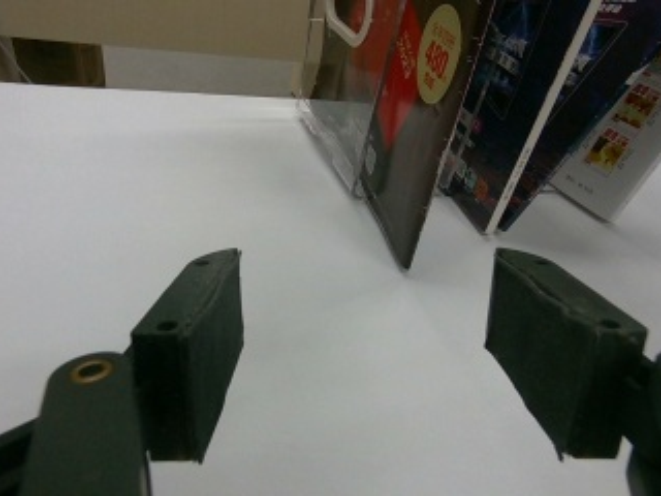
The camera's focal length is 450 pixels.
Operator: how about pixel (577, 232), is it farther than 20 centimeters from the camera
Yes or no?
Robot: Yes.
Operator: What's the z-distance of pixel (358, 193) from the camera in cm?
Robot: 32.5
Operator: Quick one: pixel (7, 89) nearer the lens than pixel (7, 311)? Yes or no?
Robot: No.
